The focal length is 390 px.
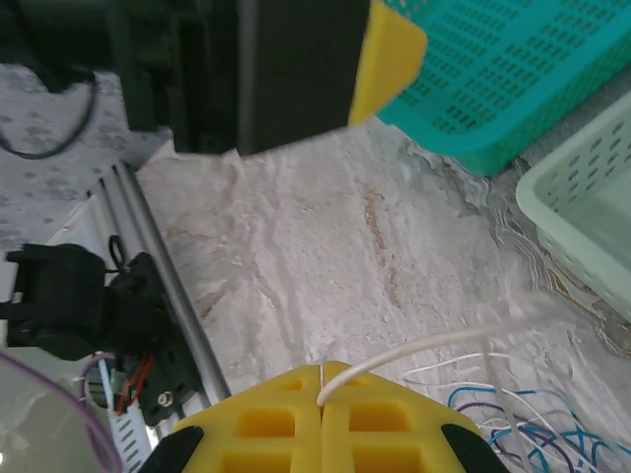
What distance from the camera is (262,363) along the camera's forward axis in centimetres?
34.7

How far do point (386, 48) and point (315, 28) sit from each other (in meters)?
0.022

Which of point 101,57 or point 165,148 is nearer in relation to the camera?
point 101,57

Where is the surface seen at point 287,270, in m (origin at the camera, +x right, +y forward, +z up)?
(-0.028, 0.373, -0.032)

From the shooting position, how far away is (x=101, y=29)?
0.127m

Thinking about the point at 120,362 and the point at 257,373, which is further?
the point at 120,362

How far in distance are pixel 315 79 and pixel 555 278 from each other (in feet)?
0.786

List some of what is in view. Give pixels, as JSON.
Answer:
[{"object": "whitish-cream cable", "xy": [434, 340]}]

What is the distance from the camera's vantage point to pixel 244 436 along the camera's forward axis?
0.227 ft

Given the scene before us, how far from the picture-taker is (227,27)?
0.101 m

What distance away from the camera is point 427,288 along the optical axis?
304 mm

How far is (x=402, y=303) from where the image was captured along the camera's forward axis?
30.8 centimetres

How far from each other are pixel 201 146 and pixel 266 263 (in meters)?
0.270

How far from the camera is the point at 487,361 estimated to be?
0.870ft

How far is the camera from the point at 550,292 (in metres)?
0.263

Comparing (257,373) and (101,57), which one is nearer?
(101,57)

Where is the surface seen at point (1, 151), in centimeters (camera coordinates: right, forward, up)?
(-42.6, 51.5, 11.6)

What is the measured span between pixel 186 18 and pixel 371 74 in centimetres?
5.2
